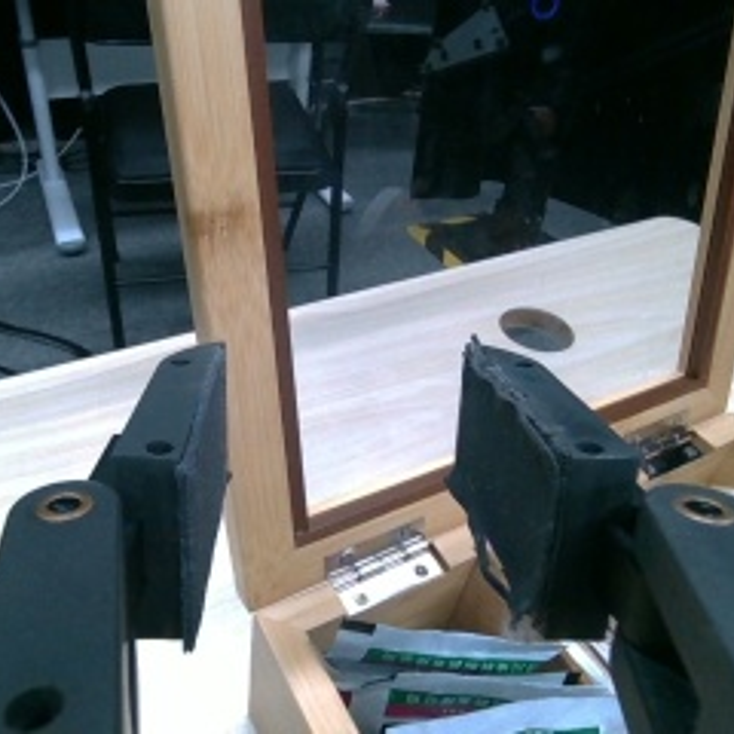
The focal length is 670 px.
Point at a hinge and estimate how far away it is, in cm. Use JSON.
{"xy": [386, 564], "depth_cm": 21.9}
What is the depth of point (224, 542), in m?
0.309
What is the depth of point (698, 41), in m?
0.221
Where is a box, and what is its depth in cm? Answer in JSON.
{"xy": [292, 527], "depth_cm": 20.3}
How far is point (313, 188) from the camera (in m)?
0.172
